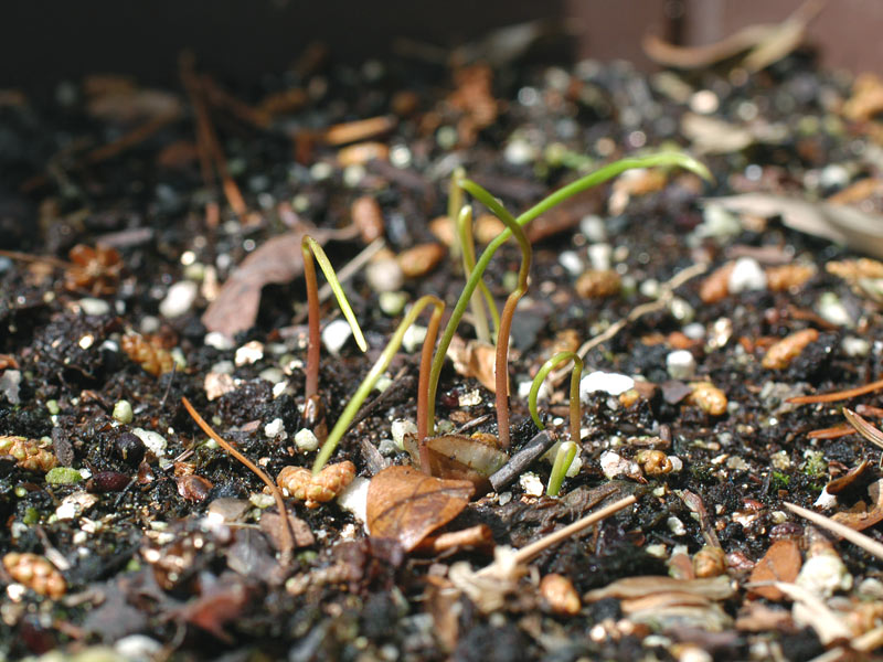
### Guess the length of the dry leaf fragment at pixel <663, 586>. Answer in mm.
About 20 mm, I think.

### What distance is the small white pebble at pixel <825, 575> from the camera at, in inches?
Somewhere near 6.7 in.

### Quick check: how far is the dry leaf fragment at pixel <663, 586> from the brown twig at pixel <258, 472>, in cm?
Somewhere around 6.2 cm.

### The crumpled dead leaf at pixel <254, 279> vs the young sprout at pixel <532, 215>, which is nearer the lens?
The young sprout, it seems.

